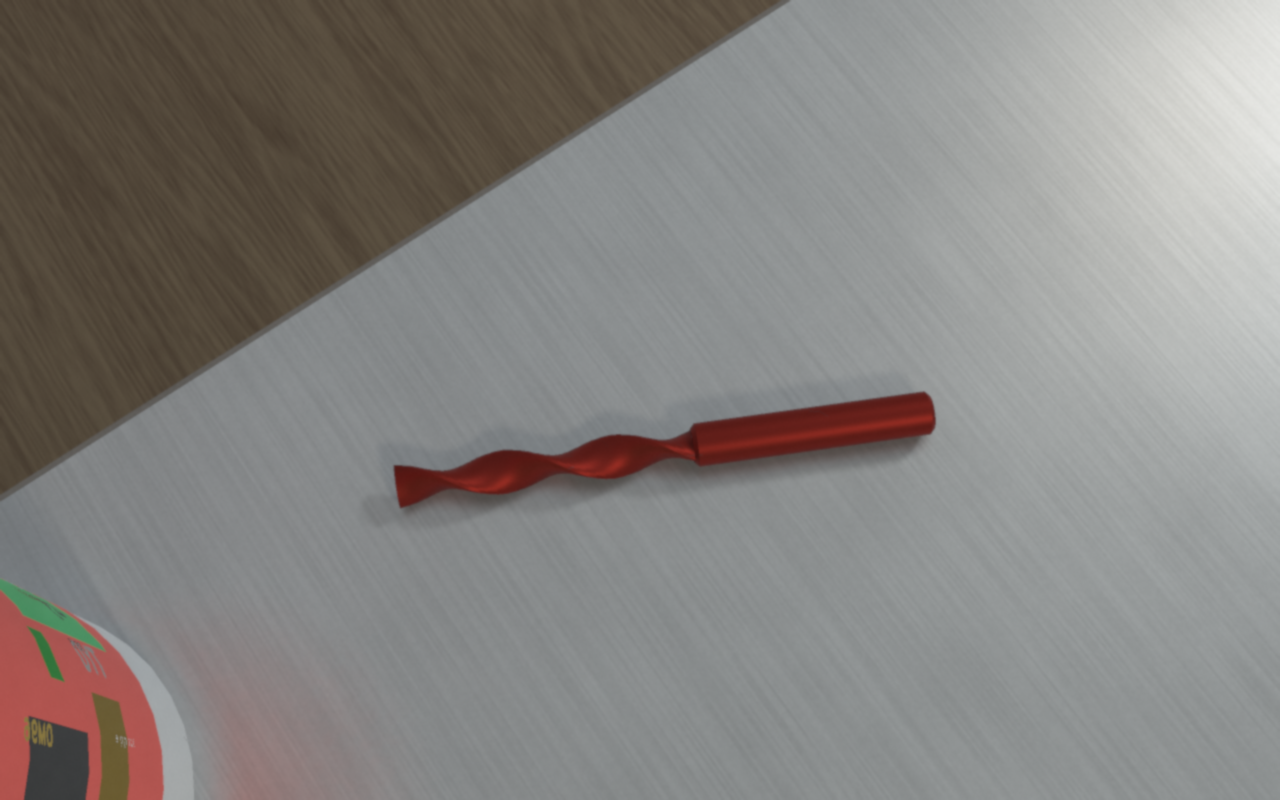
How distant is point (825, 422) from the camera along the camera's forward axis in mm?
239

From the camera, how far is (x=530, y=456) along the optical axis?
0.781 ft

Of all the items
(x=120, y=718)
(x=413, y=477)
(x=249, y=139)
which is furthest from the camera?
(x=249, y=139)

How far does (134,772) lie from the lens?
0.203 m

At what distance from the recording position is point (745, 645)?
23.5cm

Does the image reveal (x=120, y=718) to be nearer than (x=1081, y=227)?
Yes

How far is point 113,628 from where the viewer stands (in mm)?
237

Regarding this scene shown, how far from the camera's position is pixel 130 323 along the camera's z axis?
0.998 meters

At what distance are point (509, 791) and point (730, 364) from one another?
0.077 metres

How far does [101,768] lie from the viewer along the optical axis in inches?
7.51

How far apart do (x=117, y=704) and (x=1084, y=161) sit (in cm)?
17.9

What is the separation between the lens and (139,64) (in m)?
1.060

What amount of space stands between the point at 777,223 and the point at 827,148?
0.017m

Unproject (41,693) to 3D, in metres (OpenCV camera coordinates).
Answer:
(-0.070, 0.034, 0.176)

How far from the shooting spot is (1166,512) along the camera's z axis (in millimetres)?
241

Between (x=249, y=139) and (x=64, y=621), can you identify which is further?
(x=249, y=139)

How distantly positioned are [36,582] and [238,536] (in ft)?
0.107

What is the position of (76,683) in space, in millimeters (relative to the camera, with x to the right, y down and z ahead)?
(-71, 36, 190)

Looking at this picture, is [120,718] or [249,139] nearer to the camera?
[120,718]

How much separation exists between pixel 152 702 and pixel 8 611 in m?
0.045

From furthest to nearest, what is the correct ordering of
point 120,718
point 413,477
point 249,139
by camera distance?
1. point 249,139
2. point 413,477
3. point 120,718

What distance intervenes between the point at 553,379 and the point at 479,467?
0.021 meters

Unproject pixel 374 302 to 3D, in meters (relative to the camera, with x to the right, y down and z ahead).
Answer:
(-0.045, -0.017, 0.254)
